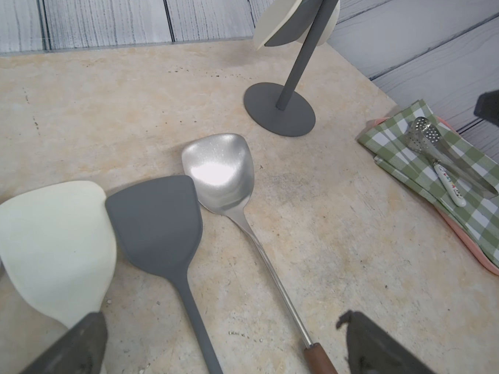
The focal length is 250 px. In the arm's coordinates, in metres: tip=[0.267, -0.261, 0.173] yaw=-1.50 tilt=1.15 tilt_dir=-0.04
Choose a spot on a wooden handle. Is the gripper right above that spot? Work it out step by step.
Wooden handle: at (320, 360)
Going straight down, the gripper lands at: (175, 357)
Error right in the image ≈ 0.133 m
Error up in the image ≈ -0.001 m
Image right, in the arm's axes = (cos(yaw), sin(yaw)) = (cos(-1.50), sin(-1.50)) = (0.071, -0.997)
Image up, in the arm's axes = (-sin(yaw), cos(yaw)) = (0.997, 0.071)
Move = error right * image right + error up * image up = 0.133 * (0.071, -0.997) + (-0.001) * (0.997, 0.071) = (0.008, -0.133) m
Goal = tip + move = (0.267, -0.261) + (0.008, -0.133) = (0.275, -0.394) m
Distance to move = sqrt(0.008^2 + (-0.133)^2) = 0.133 m
Lined up (within 0.02 m)? 0.133 >= 0.02, so no
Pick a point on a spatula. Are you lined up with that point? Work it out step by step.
Spatula: at (51, 227)
Going straight down, the gripper lands at: (175, 357)
Error right in the image ≈ -0.120 m
Error up in the image ≈ 0.083 m
Image right, in the arm's axes = (cos(yaw), sin(yaw)) = (cos(-1.50), sin(-1.50)) = (0.071, -0.997)
Image up, in the arm's axes = (-sin(yaw), cos(yaw)) = (0.997, 0.071)
Move = error right * image right + error up * image up = -0.120 * (0.071, -0.997) + 0.083 * (0.997, 0.071) = (0.074, 0.126) m
Goal = tip + move = (0.267, -0.261) + (0.074, 0.126) = (0.341, -0.135) m
Distance to move = sqrt(0.074^2 + 0.126^2) = 0.146 m
Lined up (within 0.02 m)? 0.146 >= 0.02, so no
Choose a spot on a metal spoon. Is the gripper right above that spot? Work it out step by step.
Metal spoon: at (217, 161)
Going straight down, the gripper lands at: (175, 357)
Error right in the image ≈ 0.029 m
Error up in the image ≈ 0.185 m
Image right, in the arm's axes = (cos(yaw), sin(yaw)) = (cos(-1.50), sin(-1.50)) = (0.071, -0.997)
Image up, in the arm's axes = (-sin(yaw), cos(yaw)) = (0.997, 0.071)
Move = error right * image right + error up * image up = 0.029 * (0.071, -0.997) + 0.185 * (0.997, 0.071) = (0.187, -0.016) m
Goal = tip + move = (0.267, -0.261) + (0.187, -0.016) = (0.454, -0.277) m
Distance to move = sqrt(0.187^2 + (-0.016)^2) = 0.188 m
Lined up (within 0.02 m)? 0.188 >= 0.02, so no
